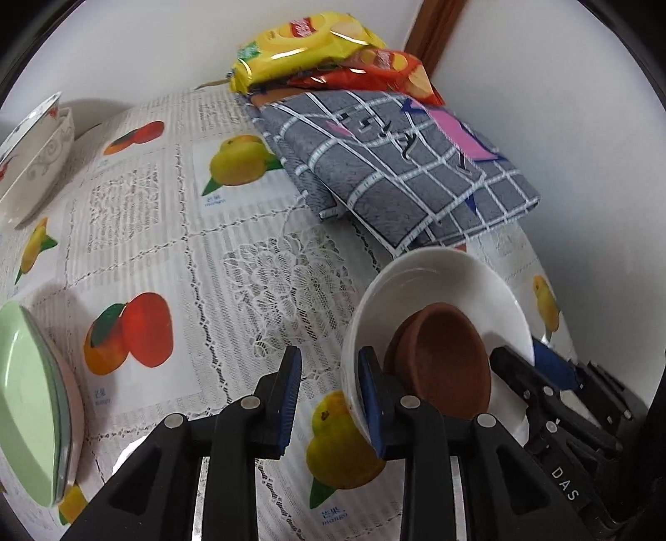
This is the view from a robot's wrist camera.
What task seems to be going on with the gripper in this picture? The gripper seems to be handling the white bowl that has a smaller brown bowl inside it.
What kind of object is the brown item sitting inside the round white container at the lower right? Bowl
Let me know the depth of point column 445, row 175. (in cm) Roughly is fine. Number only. 20
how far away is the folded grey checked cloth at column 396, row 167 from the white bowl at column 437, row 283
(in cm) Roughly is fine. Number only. 11
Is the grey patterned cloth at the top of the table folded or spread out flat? Folded
